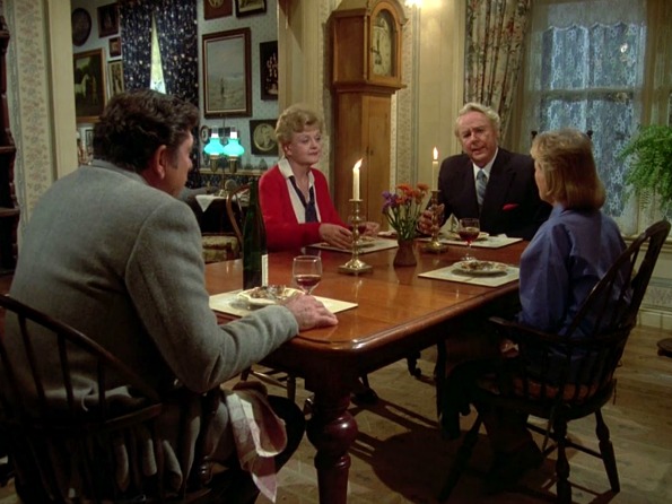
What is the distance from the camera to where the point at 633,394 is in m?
3.07

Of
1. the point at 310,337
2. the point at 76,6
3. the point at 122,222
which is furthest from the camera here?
the point at 76,6

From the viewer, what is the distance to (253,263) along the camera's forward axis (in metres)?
1.84

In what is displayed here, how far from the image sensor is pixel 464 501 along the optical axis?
2.13m

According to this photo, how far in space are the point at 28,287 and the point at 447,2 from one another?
13.7 ft

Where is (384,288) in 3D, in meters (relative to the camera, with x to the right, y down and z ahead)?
(0.14, 0.11, 1.91)

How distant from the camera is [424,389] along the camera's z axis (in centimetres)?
313

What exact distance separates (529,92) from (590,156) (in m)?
2.84

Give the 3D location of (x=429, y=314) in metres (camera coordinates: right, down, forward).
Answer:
(0.23, 0.15, 1.63)

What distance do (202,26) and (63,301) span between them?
20.0 feet

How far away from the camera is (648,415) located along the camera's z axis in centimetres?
283

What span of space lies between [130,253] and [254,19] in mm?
5540

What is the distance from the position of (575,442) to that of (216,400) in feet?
5.74

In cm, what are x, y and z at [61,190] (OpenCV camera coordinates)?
(-52, -12, 126)

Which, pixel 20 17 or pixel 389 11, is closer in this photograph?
pixel 20 17

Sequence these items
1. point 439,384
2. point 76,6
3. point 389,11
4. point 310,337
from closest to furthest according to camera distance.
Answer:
point 310,337 < point 439,384 < point 389,11 < point 76,6

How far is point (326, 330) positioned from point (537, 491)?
116cm

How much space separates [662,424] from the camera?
8.98 feet

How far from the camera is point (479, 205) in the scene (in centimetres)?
331

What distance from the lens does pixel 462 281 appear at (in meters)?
2.00

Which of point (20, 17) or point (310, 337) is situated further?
point (20, 17)

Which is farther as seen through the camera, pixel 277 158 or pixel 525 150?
pixel 277 158

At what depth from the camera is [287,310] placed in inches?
57.1
